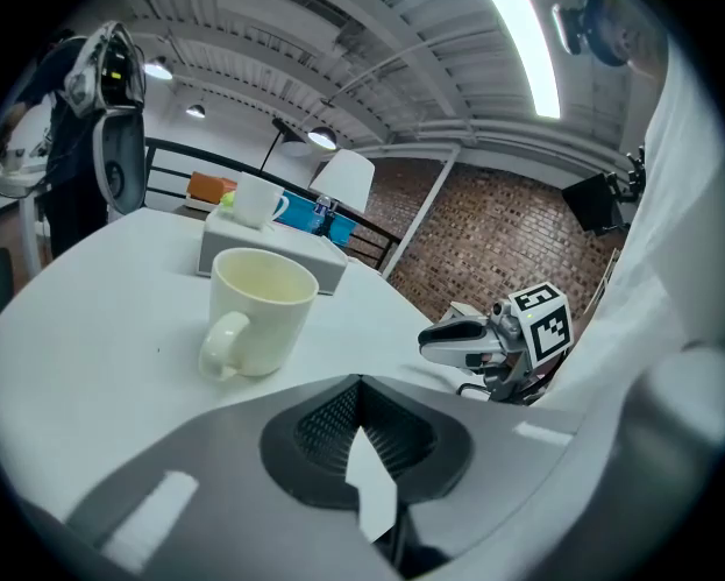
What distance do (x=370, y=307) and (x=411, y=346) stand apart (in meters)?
0.124

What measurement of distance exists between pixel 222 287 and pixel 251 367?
0.243 feet

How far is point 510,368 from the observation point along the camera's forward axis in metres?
0.169

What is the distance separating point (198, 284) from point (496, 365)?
1.304 ft

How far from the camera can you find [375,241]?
2.802 metres

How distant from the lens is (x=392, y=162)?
2.956m

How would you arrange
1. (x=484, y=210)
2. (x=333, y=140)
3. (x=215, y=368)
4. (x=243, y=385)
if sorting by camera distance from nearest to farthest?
1. (x=215, y=368)
2. (x=243, y=385)
3. (x=484, y=210)
4. (x=333, y=140)

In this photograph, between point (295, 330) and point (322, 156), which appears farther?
point (322, 156)

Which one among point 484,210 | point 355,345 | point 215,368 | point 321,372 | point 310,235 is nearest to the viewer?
point 215,368

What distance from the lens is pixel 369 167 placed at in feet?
1.722

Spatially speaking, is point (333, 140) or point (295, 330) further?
point (333, 140)

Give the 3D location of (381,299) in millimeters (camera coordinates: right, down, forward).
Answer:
(51, 26, 478)

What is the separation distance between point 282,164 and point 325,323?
5540 millimetres

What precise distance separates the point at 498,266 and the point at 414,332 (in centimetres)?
175.7

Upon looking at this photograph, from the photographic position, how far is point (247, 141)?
3177 millimetres

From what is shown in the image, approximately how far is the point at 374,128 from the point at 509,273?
351.6cm

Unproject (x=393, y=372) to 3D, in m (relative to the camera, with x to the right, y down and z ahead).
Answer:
(0.046, 0.118, 0.240)

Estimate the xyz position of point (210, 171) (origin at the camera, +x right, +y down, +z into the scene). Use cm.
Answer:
(-335.3, -263.3, 266.9)

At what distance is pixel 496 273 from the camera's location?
1.564m

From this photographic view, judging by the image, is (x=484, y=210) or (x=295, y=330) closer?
(x=295, y=330)

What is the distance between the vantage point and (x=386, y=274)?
253.1 cm

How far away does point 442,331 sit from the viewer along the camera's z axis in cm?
25.9

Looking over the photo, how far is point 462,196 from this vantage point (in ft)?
6.247
